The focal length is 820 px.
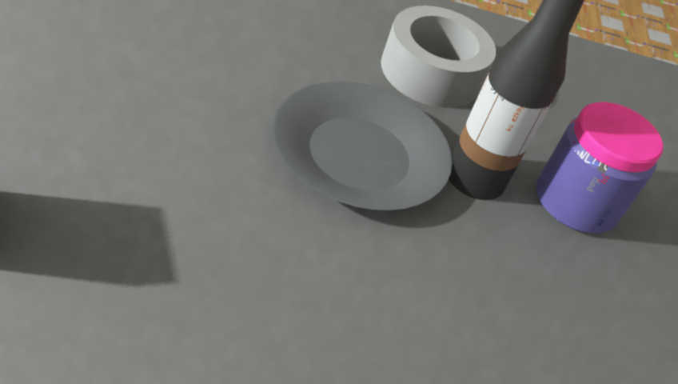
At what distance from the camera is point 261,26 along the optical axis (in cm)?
88.4

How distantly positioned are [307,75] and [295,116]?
3.31 inches

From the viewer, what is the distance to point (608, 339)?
2.271 ft

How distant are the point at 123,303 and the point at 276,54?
34.9cm

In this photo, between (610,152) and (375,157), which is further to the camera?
(375,157)

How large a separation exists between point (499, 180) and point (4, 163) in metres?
0.430

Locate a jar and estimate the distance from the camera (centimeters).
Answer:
(599, 167), 71.9 centimeters

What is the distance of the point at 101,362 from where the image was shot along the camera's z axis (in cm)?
57.1

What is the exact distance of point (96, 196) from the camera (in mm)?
671

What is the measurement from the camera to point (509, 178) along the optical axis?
76.7cm

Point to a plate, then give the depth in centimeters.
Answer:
[362,146], 78.2 centimeters

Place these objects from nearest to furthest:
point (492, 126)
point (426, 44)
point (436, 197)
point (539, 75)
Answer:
point (539, 75)
point (492, 126)
point (436, 197)
point (426, 44)

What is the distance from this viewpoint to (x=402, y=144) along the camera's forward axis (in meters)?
0.797

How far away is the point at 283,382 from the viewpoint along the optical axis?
59.3 centimetres

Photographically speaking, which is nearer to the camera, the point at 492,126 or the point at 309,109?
the point at 492,126

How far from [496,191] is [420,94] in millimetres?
142

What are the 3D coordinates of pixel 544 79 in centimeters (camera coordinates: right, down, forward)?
(16.9, -9.2, 67.6)

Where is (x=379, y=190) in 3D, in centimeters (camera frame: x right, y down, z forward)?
(3.6, -0.1, 74.4)

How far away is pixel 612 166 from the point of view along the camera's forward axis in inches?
28.12
